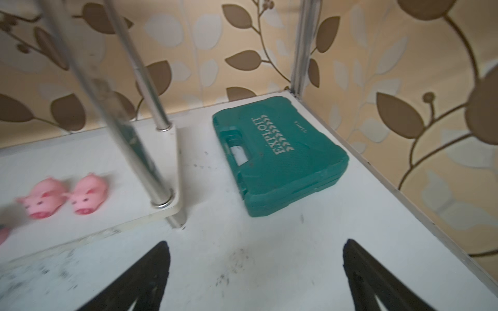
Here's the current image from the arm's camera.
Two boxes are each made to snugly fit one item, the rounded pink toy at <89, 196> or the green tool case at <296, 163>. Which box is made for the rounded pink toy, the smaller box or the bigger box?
the smaller box

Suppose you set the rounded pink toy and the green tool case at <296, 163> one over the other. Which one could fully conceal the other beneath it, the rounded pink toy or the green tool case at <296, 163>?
the green tool case

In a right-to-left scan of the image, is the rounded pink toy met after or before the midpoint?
after

